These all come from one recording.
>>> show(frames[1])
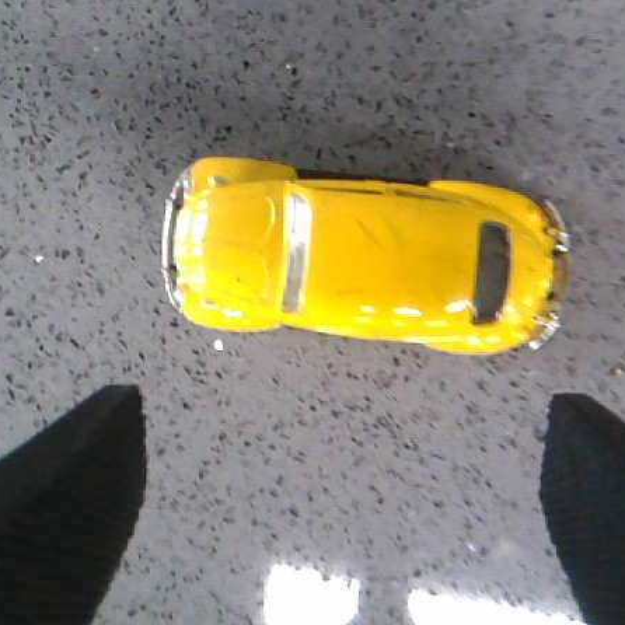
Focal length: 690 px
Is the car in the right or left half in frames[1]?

right

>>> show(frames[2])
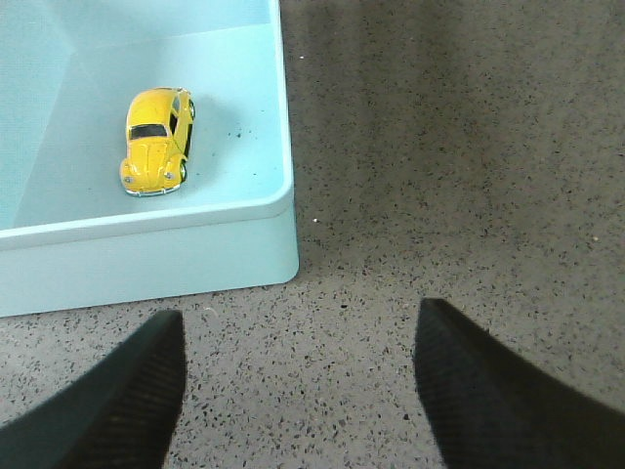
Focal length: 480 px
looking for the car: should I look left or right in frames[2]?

left

